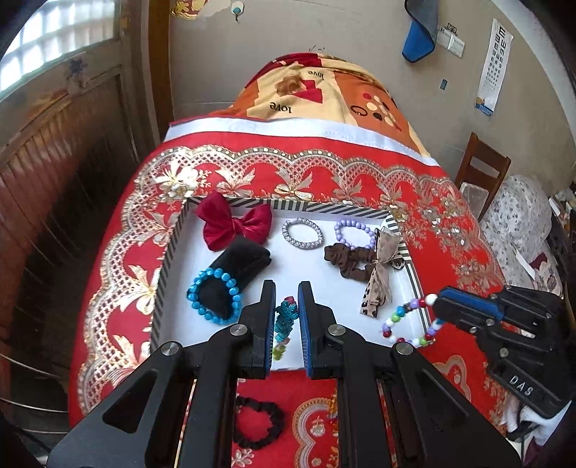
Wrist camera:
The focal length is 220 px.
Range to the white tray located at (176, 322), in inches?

8.8 inches.

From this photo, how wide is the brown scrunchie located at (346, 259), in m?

0.040 metres.

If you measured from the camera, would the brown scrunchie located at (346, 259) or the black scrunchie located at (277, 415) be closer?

The black scrunchie.

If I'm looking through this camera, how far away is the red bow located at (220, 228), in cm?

29.6 centimetres.

